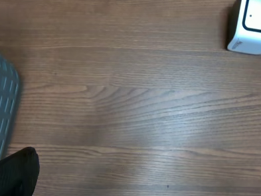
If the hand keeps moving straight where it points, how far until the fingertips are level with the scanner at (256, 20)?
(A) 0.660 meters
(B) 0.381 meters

B

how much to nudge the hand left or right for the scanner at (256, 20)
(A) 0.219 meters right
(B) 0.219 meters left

A

